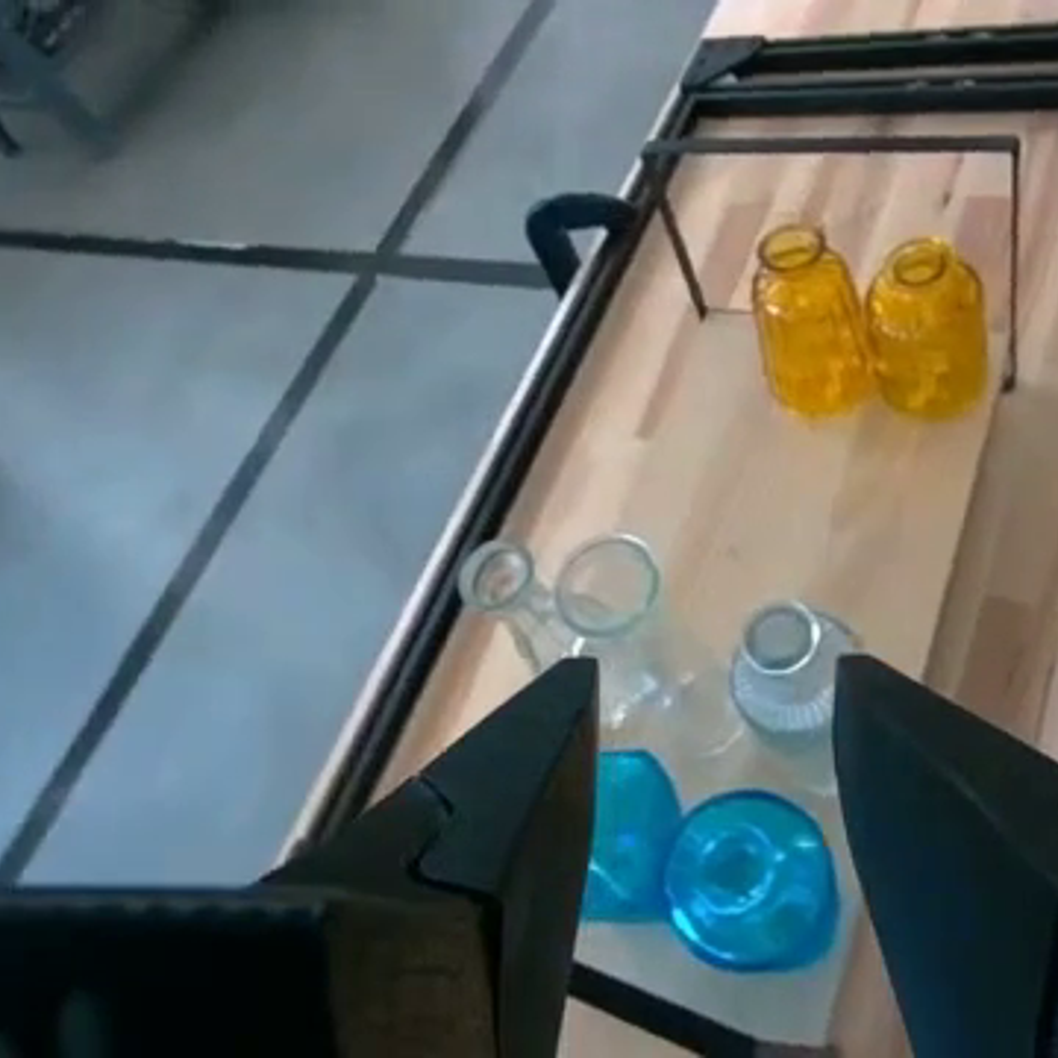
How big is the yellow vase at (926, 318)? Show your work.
Actual size: about 9.8 cm
Edges: (919, 239), (935, 415)
Size in pixels = sqrt((935 - 919)^2 + (415 - 239)^2) = 177 px
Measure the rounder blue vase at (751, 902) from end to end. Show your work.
Actual size: about 6.6 cm
Edges: (742, 791), (758, 970)
Size in pixels = sqrt((758 - 742)^2 + (970 - 791)^2) = 180 px
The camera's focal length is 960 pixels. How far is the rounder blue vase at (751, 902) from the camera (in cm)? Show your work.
Depth = focal length * actual size / size in pixels = 960 * 6.6 / 180 = 35.2 cm
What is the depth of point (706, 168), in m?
0.783
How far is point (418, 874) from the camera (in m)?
0.060
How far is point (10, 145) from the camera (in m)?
3.398
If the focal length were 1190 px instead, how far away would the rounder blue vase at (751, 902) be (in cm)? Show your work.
Depth = focal length * actual size / size in pixels = 1190 * 6.6 / 180 = 43.6 cm
